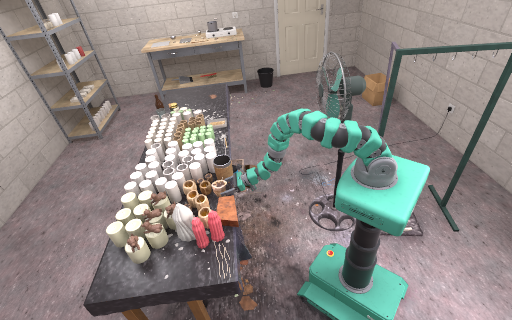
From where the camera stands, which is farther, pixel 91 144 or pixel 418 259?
pixel 91 144

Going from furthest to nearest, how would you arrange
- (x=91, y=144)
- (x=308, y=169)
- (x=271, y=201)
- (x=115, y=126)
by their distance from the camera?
1. (x=115, y=126)
2. (x=91, y=144)
3. (x=308, y=169)
4. (x=271, y=201)

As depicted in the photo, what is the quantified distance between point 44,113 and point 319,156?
3372 millimetres

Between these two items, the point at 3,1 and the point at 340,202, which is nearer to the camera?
the point at 340,202

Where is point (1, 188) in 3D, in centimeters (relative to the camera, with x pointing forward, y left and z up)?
(261.0, 247.2, -27.7)

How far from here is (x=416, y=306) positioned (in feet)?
5.510

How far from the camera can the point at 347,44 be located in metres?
4.729

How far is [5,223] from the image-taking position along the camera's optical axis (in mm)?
2593

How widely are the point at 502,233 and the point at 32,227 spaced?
3.978 meters

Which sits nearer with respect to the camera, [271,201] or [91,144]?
[271,201]

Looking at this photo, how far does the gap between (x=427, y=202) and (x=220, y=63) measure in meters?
3.774

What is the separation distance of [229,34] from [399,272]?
3.684 meters

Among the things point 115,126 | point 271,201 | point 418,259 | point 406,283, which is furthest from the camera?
point 115,126

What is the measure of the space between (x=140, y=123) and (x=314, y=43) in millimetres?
3175

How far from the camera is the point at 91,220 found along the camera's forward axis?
8.262 feet

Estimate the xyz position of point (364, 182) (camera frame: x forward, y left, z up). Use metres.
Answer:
(1.094, -0.442, -0.092)

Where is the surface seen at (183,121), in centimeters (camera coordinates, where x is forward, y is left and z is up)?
(198.8, 53.6, 28.5)

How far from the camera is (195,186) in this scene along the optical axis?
145.9 cm

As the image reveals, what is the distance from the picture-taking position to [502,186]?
2378 millimetres

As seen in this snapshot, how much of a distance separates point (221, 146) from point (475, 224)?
2.059 m

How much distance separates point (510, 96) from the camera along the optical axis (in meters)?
2.196

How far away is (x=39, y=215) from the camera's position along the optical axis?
263.6 centimetres

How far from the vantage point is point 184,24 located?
426.7 cm
